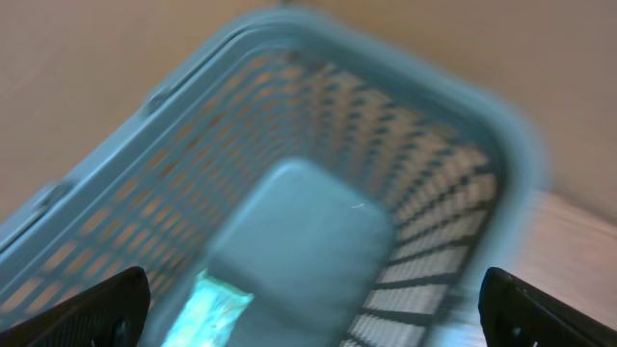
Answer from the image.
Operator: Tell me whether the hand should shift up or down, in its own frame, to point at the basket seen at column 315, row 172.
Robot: down
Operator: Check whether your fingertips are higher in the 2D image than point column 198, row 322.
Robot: yes
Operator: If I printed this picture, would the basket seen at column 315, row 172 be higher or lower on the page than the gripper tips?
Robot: higher
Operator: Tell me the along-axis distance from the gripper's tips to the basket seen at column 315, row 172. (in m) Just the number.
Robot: 0.373
